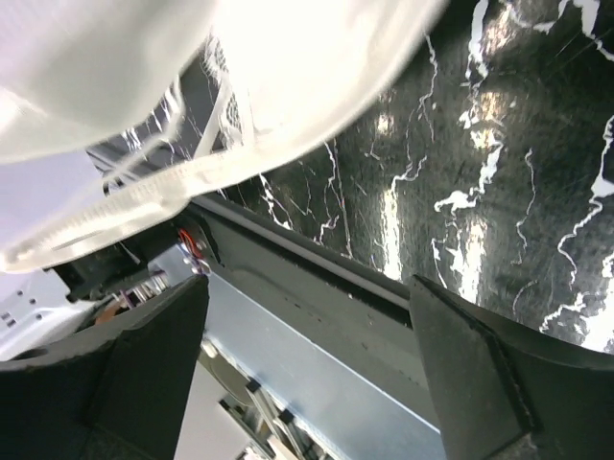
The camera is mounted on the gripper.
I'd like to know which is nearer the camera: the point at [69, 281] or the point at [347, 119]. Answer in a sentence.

Between the point at [69, 281] and the point at [347, 119], the one closer to the camera is the point at [347, 119].

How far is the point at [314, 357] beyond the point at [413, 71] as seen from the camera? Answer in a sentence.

Compared with the point at [413, 71], the point at [314, 357] is farther from the lens by 0.29 m.

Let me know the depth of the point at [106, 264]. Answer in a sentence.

Measured from the camera, the point at [106, 264] is 0.43 m away.

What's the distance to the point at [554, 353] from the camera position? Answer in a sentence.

The distance between the lens and the point at [554, 353] is 0.07 m.

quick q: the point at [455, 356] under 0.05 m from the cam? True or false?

false

